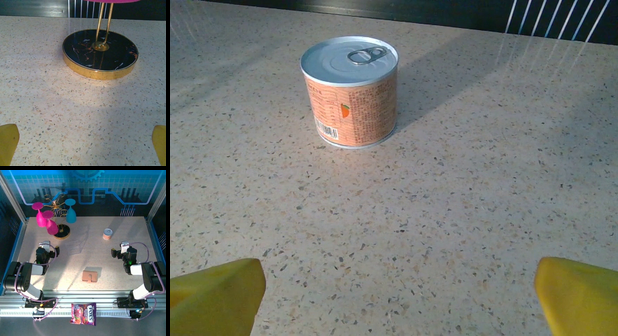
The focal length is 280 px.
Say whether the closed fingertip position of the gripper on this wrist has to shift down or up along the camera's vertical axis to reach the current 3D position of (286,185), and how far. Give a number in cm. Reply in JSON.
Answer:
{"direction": "up", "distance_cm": 2.3}

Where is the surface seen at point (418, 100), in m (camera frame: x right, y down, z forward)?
(0.024, -0.072, 0.279)

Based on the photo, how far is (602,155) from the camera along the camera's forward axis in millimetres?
233

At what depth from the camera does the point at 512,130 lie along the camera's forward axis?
0.25 meters

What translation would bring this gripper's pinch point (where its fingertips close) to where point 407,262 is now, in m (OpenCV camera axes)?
(0.006, 0.022, 0.076)

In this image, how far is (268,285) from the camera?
0.518 ft

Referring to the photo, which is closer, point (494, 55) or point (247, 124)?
point (247, 124)

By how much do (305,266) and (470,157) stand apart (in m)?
0.15

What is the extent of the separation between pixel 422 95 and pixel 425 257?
0.17 m

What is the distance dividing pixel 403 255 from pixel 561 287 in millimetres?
104

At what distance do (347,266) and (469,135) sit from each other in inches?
6.05

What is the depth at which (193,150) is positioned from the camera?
0.23m

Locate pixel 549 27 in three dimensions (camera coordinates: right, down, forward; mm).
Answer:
(219, -203, 383)

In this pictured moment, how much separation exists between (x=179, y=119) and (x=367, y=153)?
184 mm

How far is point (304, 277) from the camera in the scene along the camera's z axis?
161 millimetres

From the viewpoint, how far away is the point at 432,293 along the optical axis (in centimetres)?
15.7

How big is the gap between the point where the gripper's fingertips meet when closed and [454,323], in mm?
79

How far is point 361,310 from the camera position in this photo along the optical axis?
0.15 m

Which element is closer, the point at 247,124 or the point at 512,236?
the point at 512,236

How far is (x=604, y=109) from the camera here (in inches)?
10.88

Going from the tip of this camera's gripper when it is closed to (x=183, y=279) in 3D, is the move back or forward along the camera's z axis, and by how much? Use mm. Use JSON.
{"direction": "back", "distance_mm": 18}

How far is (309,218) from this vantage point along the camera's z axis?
0.616 feet

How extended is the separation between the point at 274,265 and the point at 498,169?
0.579 feet

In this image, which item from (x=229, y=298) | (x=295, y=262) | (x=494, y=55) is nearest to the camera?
(x=229, y=298)

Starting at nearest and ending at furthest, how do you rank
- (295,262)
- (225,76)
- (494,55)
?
(295,262), (225,76), (494,55)

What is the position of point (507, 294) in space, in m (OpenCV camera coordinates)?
(0.065, 0.072, 0.157)
